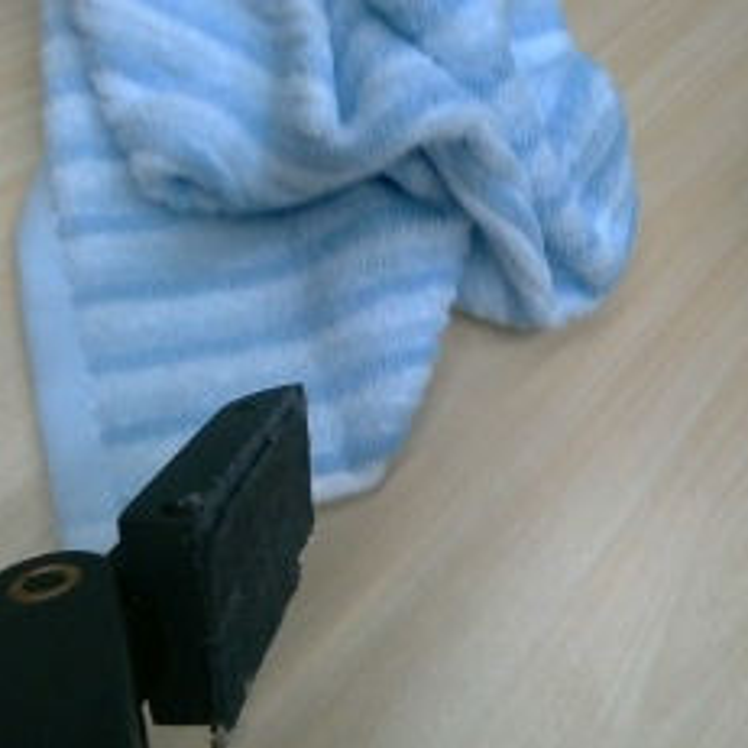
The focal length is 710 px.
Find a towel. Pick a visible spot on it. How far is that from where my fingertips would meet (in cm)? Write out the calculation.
Where the fingertips would meet: pixel (536, 435), depth ≈ 11.4 cm
Towel: pixel (335, 170), depth ≈ 15.3 cm
Forward = object depth − fingertip depth = 15.3 − 11.4 = 3.9 cm
Right of the fingertips ≈ -4.0 cm
Down from the fingertips ≈ -5.5 cm
Distance = √(forward² + right² + down²) = √(3.9² + (-4.0)² + (-5.5)²) = 7.8 cm
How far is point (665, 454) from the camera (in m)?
0.221
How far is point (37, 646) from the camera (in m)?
0.057
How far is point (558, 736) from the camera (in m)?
0.176
